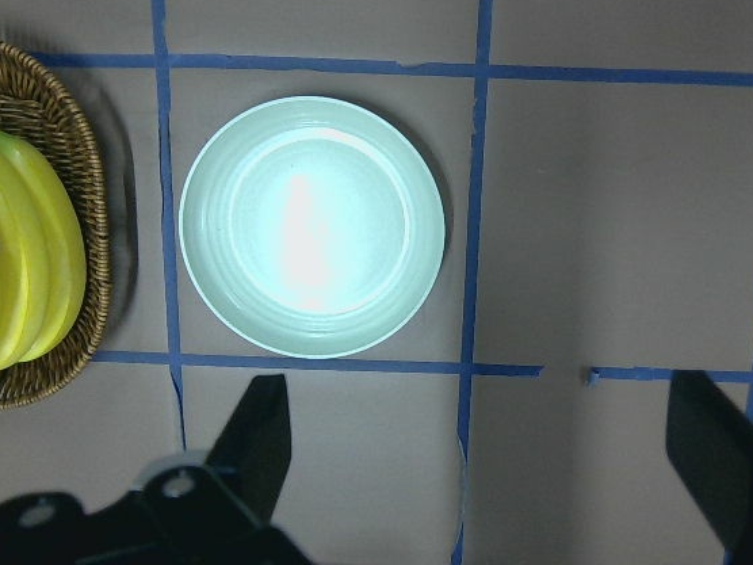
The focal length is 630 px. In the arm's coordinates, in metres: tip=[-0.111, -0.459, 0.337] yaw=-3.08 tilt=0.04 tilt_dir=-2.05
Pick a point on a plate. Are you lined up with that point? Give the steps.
Plate: at (310, 222)
Going straight down, the gripper lands at: (448, 212)
Error right in the image ~ -0.106 m
Error up in the image ~ -0.006 m
Image right, in the arm's axes = (cos(yaw), sin(yaw)) = (cos(-3.08), sin(-3.08)) = (-0.998, -0.062)
Image up, in the arm's axes = (-sin(yaw), cos(yaw)) = (0.062, -0.998)
Move = error right * image right + error up * image up = -0.106 * (-0.998, -0.062) + (-0.006) * (0.062, -0.998) = (0.105, 0.013) m
Goal = tip + move = (-0.111, -0.459) + (0.105, 0.013) = (-0.006, -0.446) m
Distance to move = sqrt(0.105**2 + 0.013**2) = 0.106 m
Lined up (within 0.02 m)? 0.106 >= 0.02, so no
